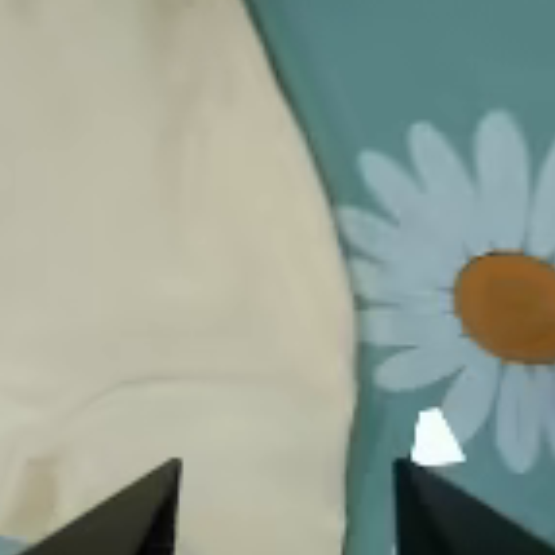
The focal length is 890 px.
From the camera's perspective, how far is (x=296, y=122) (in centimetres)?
26.3

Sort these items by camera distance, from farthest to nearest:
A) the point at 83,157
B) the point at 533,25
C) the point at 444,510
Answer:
the point at 83,157 > the point at 533,25 > the point at 444,510

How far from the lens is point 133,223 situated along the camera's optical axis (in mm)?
307

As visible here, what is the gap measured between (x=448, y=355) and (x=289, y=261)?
58 mm

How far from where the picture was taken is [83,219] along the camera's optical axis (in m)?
0.316

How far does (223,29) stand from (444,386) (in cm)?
12.8

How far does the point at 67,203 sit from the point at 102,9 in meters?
0.070

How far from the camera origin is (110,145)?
0.297 metres

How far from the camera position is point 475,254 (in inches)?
10.02

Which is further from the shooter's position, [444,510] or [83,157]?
[83,157]

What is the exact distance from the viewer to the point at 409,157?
0.251m

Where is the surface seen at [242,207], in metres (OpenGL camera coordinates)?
(-0.011, 0.022, -0.284)

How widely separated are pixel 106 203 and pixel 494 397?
145 millimetres

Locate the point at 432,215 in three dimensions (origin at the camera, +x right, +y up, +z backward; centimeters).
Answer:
(4.5, 1.8, -25.6)

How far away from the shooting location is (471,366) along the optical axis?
27.3cm

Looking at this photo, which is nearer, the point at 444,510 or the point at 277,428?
the point at 444,510

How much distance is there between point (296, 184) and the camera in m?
0.269

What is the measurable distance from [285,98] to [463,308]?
81 millimetres

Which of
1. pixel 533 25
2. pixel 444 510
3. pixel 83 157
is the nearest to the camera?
pixel 444 510

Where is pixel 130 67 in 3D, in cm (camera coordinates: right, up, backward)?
(-4.6, 6.6, -28.3)

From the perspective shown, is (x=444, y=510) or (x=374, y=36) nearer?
(x=444, y=510)

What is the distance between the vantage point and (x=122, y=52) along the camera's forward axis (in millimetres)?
282

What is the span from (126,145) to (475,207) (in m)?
0.117
